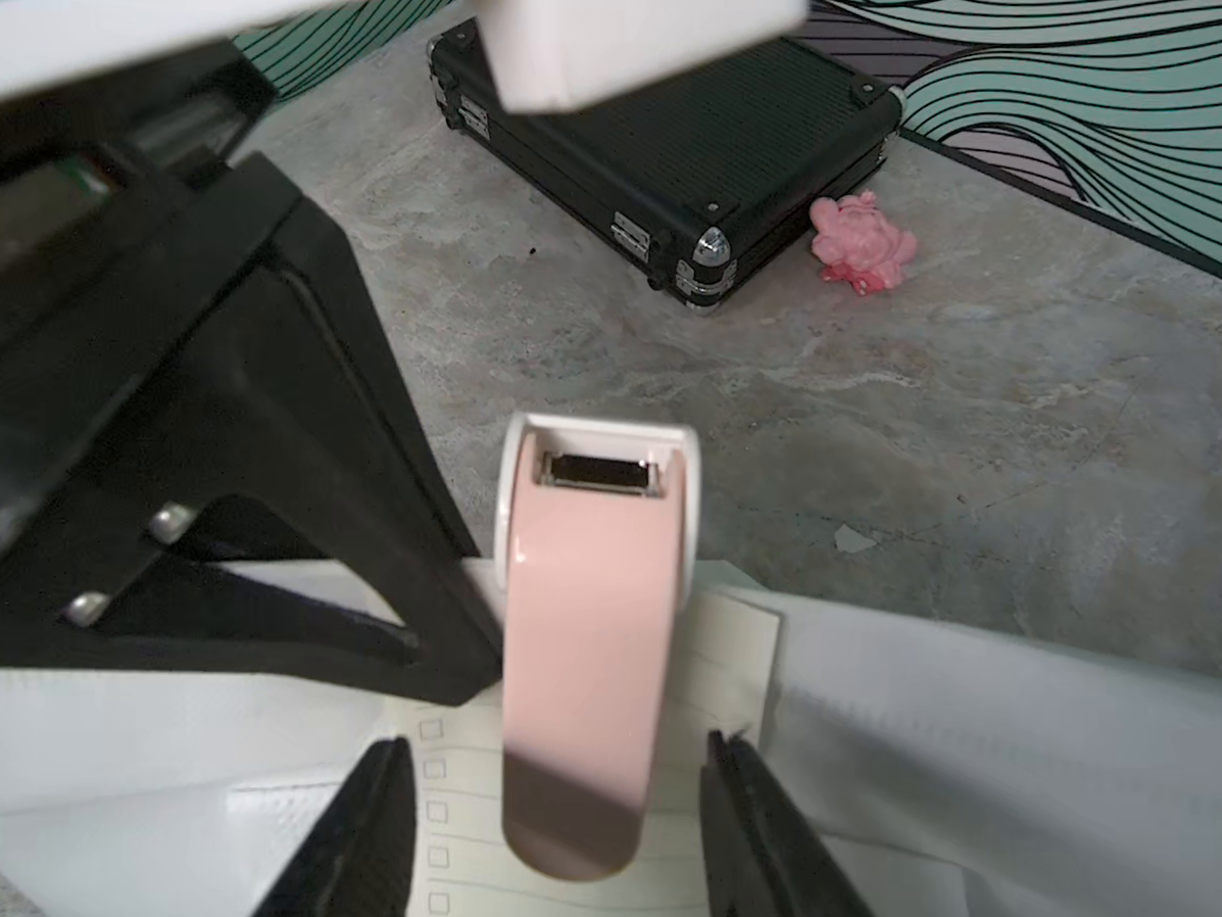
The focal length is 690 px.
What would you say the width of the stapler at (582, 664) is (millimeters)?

25

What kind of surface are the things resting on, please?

A grey, marble-patterned surface

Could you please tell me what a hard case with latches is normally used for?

Storing and carrying items safely

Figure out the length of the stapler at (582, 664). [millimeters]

73

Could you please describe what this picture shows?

A pink and white handheld object, which looks like a stapler, is seen near dark gripper fingers above some papers, with a black hard case and a small pink object on a grey surface behind it.

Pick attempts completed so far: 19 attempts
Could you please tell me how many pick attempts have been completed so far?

So far, 19 attempts have been completed.

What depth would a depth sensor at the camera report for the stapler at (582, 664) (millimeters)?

105

